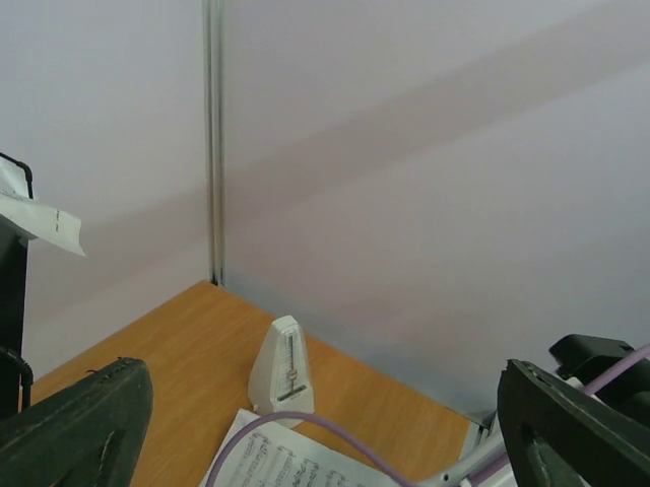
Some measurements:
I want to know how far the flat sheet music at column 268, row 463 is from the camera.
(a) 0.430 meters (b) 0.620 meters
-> b
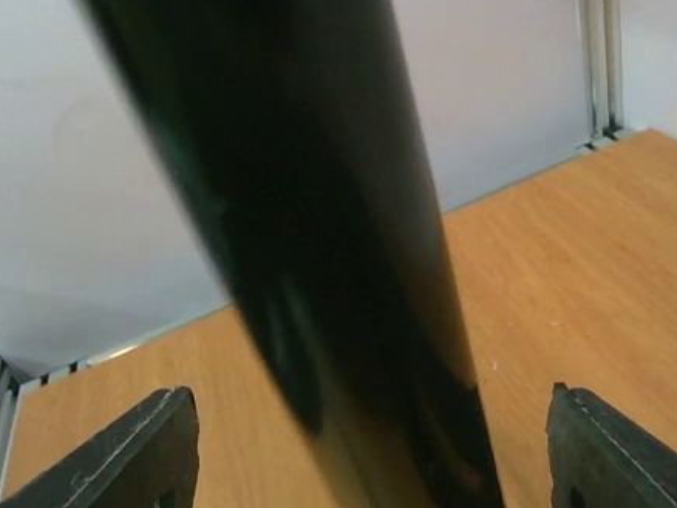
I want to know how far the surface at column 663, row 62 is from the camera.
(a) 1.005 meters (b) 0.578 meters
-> b
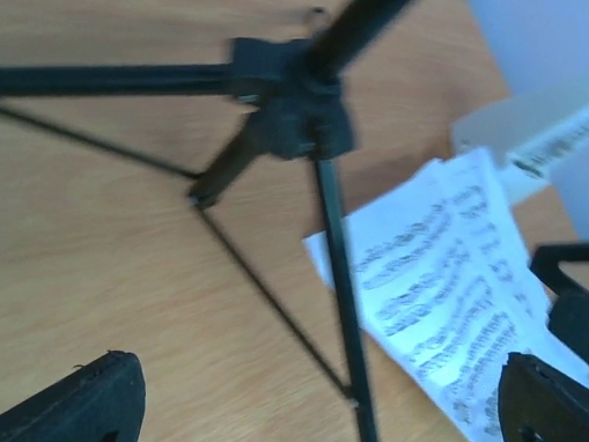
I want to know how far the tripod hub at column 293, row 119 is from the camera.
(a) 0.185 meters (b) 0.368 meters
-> a
